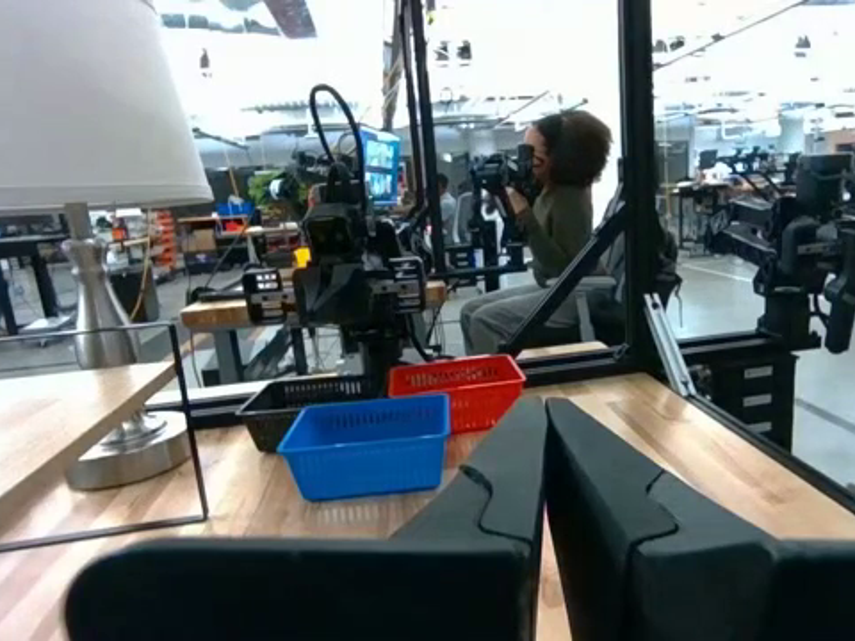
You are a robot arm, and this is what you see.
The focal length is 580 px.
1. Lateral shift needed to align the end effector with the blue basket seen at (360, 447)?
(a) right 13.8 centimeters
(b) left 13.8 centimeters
b
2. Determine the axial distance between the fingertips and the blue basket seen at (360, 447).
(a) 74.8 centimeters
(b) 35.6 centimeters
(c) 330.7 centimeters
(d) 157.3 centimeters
b
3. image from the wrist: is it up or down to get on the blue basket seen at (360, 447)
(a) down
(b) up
a
